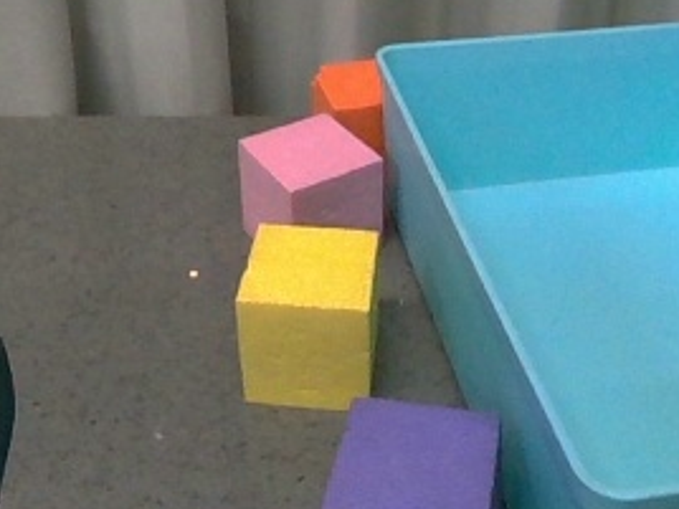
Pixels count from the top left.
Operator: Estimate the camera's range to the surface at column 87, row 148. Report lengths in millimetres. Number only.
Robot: 673
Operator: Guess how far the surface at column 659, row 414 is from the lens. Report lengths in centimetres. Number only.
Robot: 47.7
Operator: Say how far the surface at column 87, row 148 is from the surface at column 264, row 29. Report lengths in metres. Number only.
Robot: 0.155
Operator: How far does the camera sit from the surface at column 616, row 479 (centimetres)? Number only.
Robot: 44.6
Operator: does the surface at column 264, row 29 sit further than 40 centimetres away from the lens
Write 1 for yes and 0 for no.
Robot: 1
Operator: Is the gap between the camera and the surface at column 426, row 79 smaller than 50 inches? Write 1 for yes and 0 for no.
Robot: 1
